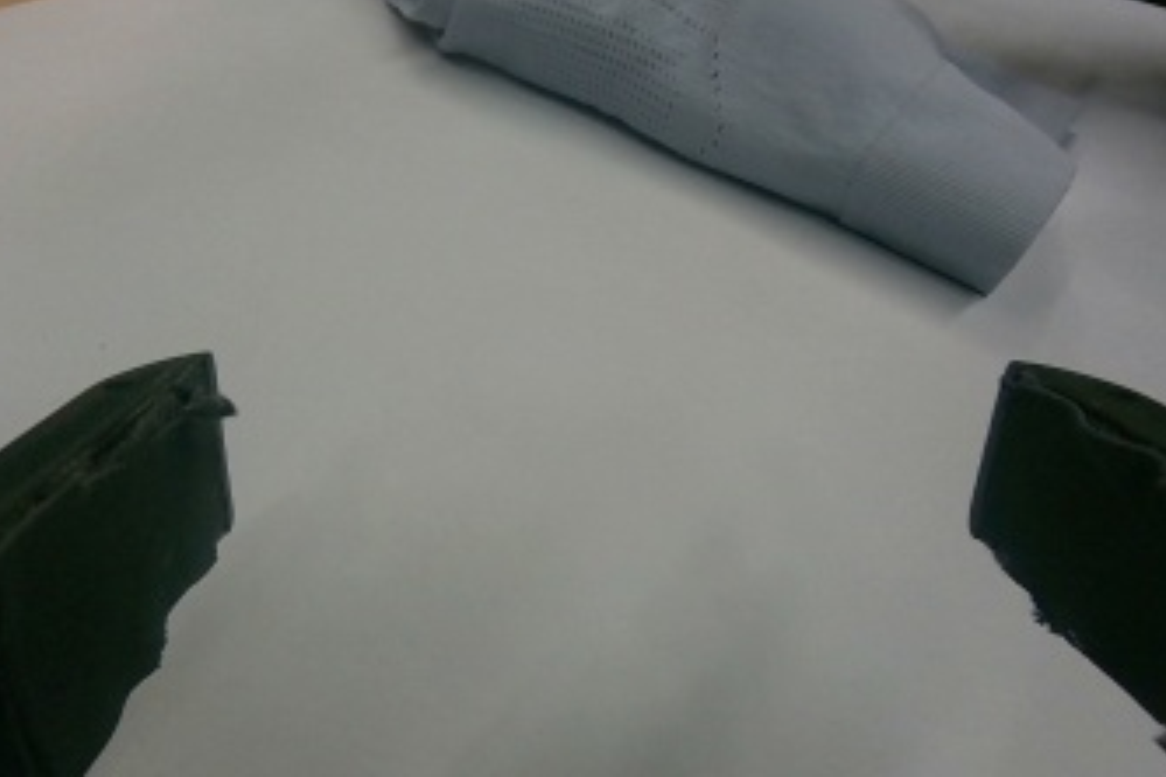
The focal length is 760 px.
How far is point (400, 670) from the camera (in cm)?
14.8
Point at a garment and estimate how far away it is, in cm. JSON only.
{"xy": [726, 40], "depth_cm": 27.1}
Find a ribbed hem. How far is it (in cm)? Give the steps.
Pixel: (964, 173)
Edges: (884, 133), (1031, 240)
Size in pixels = sqrt((1031 - 884)^2 + (240 - 133)^2) = 182 px
Actual size: about 5.5 cm
Depth = focal length * actual size / size in pixels = 760 * 5.5 / 182 = 23.0 cm
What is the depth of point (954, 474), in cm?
19.3
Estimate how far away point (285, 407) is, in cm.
19.1
